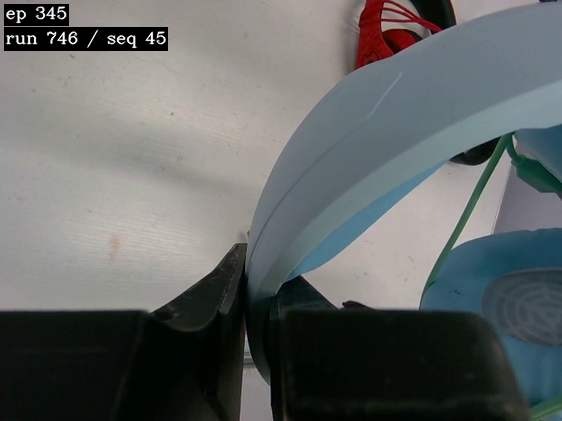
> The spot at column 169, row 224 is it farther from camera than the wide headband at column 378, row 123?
yep
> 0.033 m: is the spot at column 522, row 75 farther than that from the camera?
yep
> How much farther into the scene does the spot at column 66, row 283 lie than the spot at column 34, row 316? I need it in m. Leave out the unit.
0.291
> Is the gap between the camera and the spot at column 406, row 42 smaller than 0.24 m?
nope
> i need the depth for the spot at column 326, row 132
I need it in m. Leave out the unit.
0.089
